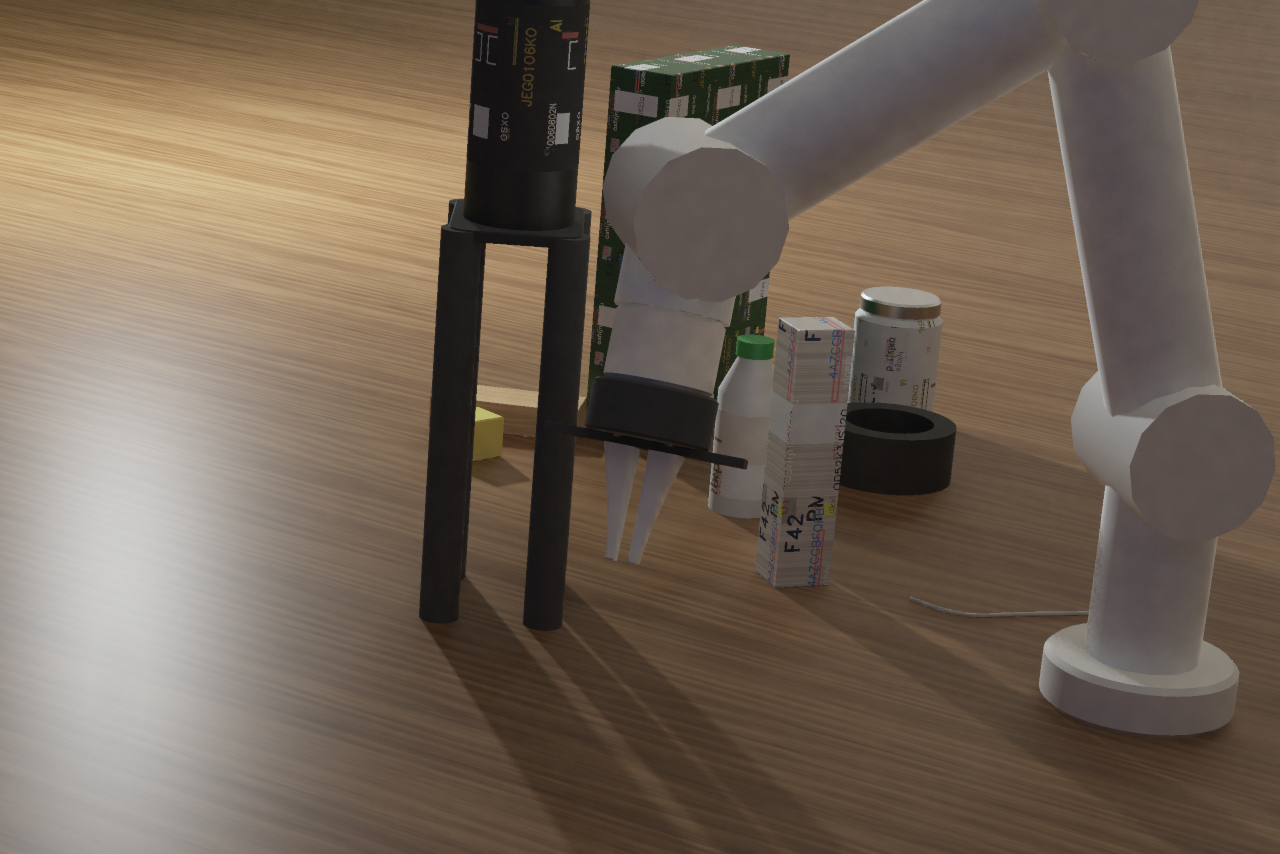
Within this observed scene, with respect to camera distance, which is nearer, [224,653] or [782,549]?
[224,653]

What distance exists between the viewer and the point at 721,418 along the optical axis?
82.38 inches

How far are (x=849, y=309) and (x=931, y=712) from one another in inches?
45.15

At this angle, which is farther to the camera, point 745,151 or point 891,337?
point 891,337

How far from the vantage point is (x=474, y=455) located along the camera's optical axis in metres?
2.191

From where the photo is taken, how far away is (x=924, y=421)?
7.400 feet

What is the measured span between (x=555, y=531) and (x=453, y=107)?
7.147 ft

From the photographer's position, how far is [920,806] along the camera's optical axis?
62.41 inches

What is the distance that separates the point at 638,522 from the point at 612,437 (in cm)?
5.7

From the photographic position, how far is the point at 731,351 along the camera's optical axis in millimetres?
2408

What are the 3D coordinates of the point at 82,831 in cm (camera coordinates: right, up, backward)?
(-31.0, -22.5, -146.4)

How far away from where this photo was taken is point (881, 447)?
2.183m

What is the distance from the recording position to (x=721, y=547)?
2.027m

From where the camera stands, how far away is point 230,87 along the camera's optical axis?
3.921m

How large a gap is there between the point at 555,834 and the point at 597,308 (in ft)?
2.791

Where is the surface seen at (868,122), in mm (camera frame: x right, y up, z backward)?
(141, 188, -1626)

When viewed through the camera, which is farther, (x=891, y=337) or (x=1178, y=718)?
(x=891, y=337)
